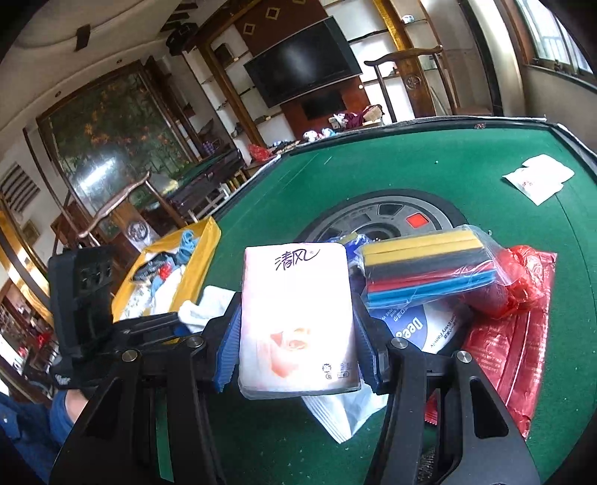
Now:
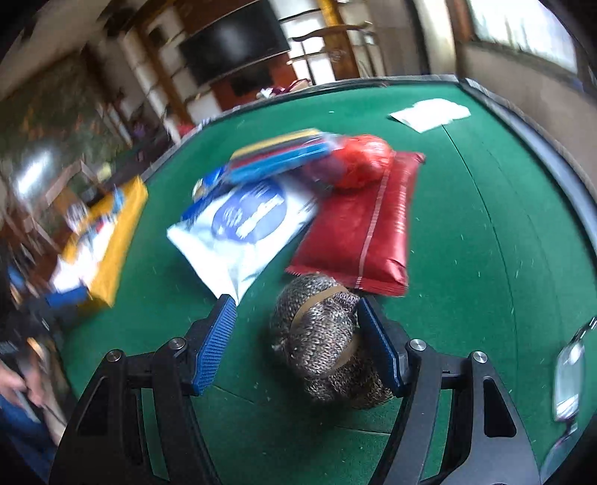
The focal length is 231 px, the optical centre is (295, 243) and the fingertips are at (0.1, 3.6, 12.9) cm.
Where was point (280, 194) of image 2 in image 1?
[419, 316]
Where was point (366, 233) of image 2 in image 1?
[511, 385]
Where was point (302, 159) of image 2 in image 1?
[463, 289]
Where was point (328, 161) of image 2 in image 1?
[488, 290]
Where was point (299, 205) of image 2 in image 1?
[438, 330]
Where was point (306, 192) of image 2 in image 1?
[445, 312]
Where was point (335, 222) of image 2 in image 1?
[482, 365]
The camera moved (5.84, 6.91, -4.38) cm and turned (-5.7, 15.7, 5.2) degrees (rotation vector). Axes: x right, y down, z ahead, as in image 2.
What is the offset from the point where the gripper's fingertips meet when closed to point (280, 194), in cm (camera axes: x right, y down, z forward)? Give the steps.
Same point in image 1: (419, 316)
Lens distortion: too large to triangulate
Depth by eye: about 19.4 cm
Right of the camera = (x - centre x) * depth / focal length = (280 - 295) * 19.4 / 231 = -1.3 cm
Down from the camera = (y - centre y) * depth / focal length = (194 - 243) * 19.4 / 231 = -4.1 cm
From the fingertips = (right, down, depth) - fingertips = (-1.3, -4.1, 19.4) - (0.1, 3.6, 12.9) = (-1.4, -7.7, 6.5) cm
Would closing now pinch that exact spot? no
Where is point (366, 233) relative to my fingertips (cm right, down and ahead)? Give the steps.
Same point in image 1: (511, 385)
Lens distortion: too large to triangulate
Depth by eye: about 15.1 cm
Right of the camera: about 4.9 cm
Down from the camera: about -0.7 cm
From the fingertips = (right, down, depth) - fingertips = (4.9, -0.7, 15.1) - (0.1, 3.6, 12.9) = (4.8, -4.3, 2.2) cm
Would closing now pinch that exact spot? no
